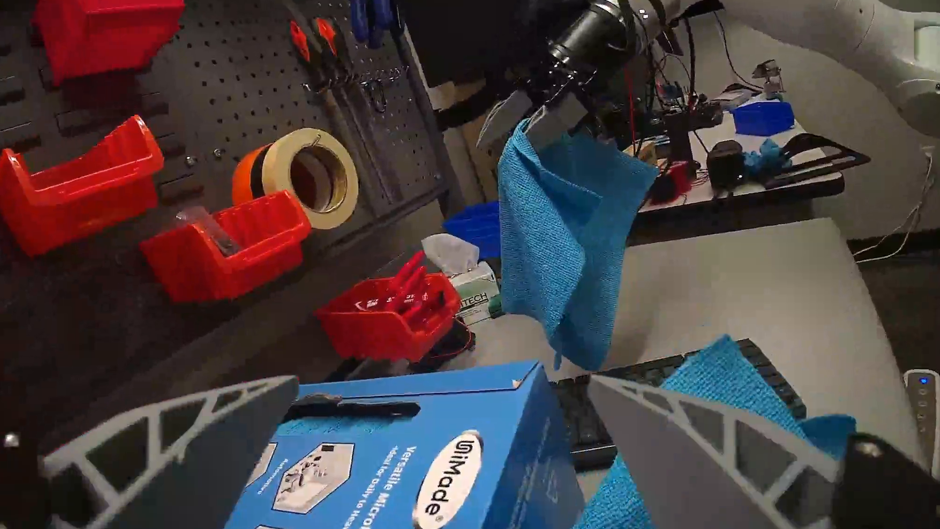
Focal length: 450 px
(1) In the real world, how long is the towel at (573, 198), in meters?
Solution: 0.185
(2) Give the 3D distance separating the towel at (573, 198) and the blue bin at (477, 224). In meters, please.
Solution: 0.405
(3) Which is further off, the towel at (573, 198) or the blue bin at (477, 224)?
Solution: blue bin
